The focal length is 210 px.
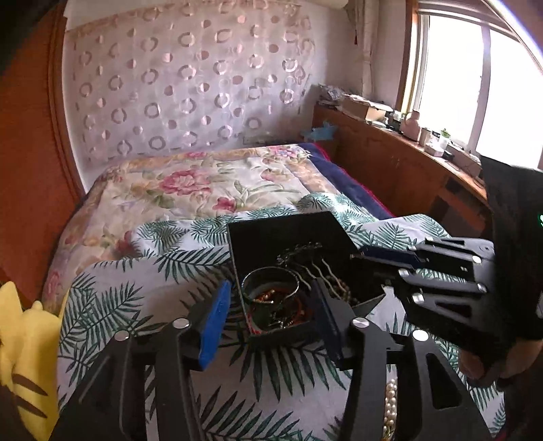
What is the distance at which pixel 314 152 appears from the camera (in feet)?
4.29

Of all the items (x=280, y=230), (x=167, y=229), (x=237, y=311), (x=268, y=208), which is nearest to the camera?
(x=237, y=311)

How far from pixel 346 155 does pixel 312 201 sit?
1.17m

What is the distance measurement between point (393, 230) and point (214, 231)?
532 millimetres

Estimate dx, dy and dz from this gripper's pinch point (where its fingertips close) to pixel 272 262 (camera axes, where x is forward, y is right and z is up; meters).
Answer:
(0.116, 0.001, -0.002)

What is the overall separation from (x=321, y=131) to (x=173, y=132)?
4.349 feet

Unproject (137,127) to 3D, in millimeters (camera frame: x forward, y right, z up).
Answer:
(1413, -1200, 924)

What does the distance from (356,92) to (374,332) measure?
7.419 feet

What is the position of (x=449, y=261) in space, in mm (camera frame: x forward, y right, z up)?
(125, 148, -25)

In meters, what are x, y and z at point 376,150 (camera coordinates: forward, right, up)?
(1.368, 0.805, 0.616)

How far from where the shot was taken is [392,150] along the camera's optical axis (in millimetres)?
1235

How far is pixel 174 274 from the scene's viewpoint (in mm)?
232

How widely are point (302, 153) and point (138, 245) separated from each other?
110.5cm

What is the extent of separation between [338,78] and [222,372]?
97.96 inches

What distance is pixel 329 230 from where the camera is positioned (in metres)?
0.25

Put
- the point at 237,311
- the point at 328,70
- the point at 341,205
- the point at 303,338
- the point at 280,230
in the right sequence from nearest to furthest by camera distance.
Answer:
the point at 303,338, the point at 237,311, the point at 280,230, the point at 341,205, the point at 328,70

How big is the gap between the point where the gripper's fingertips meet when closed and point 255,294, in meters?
0.09

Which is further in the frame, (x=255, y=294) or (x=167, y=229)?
(x=167, y=229)

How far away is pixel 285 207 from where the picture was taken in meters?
0.81

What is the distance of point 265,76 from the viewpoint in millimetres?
1540

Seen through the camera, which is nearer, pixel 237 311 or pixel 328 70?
pixel 237 311

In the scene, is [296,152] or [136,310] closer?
[136,310]

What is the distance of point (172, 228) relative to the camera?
2.054 feet

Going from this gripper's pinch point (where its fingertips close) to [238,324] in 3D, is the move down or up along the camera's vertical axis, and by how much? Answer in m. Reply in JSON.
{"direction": "down", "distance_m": 0.060}

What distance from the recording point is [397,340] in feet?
0.22

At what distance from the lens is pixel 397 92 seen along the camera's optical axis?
1.33 metres

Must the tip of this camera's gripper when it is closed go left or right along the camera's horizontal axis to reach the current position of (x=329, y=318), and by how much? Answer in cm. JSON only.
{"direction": "right", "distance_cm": 2.6}
